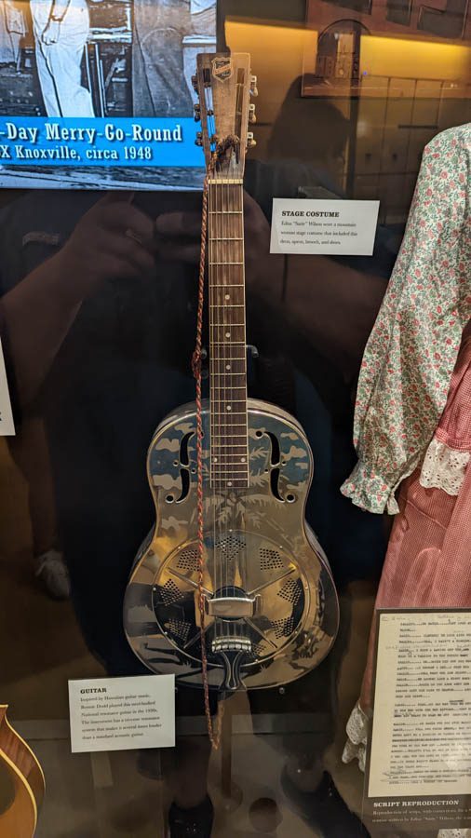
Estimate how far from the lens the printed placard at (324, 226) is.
116.0 centimetres.
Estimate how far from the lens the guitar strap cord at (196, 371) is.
110.1 centimetres.
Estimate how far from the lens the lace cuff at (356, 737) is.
134.5 centimetres.
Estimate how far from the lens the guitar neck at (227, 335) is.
110.2 centimetres.
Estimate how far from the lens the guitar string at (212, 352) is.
110.7 centimetres.
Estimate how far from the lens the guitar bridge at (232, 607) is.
121.6 centimetres.
